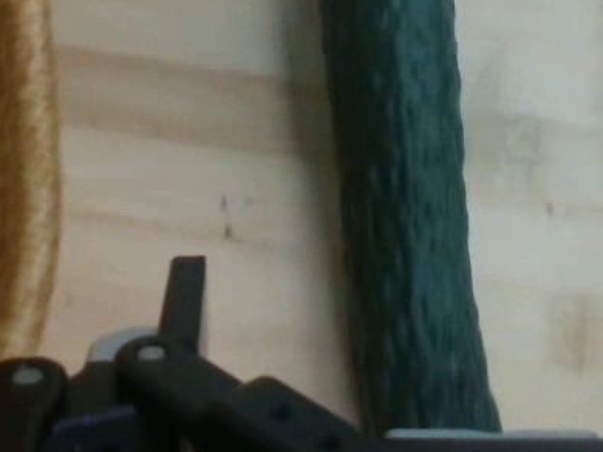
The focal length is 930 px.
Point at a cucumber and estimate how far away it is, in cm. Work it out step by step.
Position in the image: (395, 101)
Opposite edges: (330, 94), (459, 83)
Size in pixels = sqrt((459 - 330)^2 + (94 - 83)^2) = 129 px
True size ≈ 3.6 cm
Depth = focal length * true size / size in pixels = 930 * 3.6 / 129 = 26.0 cm
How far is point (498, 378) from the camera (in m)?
0.27
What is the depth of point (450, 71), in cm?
26.2
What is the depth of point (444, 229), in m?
0.25
